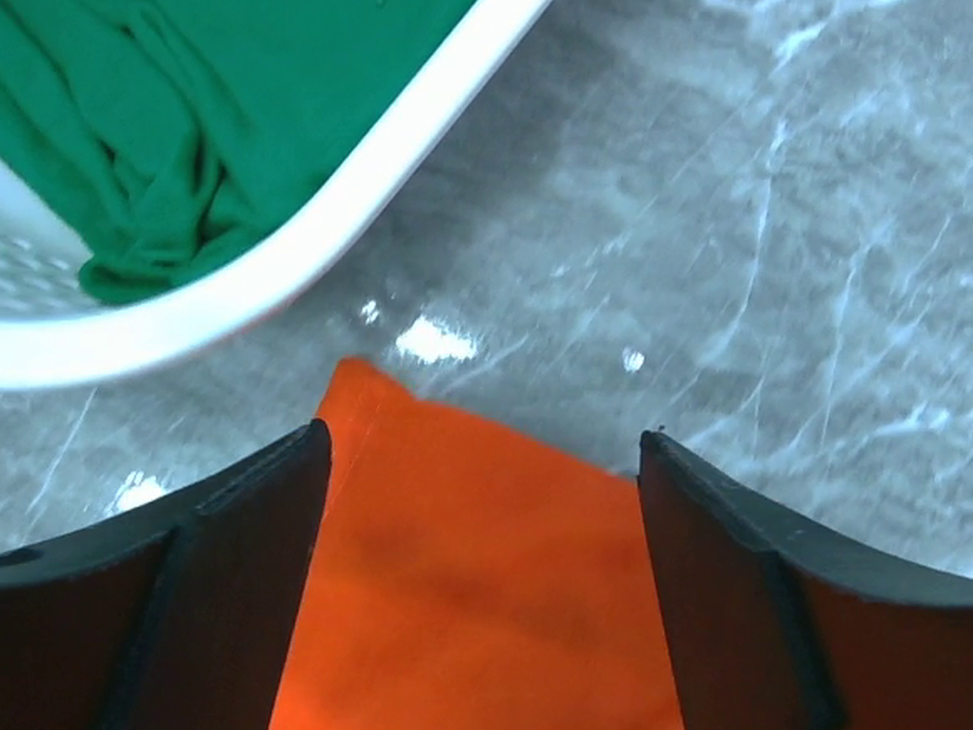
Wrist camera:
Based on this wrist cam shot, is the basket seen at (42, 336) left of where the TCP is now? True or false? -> True.
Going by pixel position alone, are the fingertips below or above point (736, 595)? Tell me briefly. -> The fingertips appear above point (736, 595) in the camera image.
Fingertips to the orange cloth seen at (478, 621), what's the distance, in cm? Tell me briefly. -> The fingertips are 7.6 centimetres from the orange cloth.
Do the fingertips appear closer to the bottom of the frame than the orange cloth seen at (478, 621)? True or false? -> False.
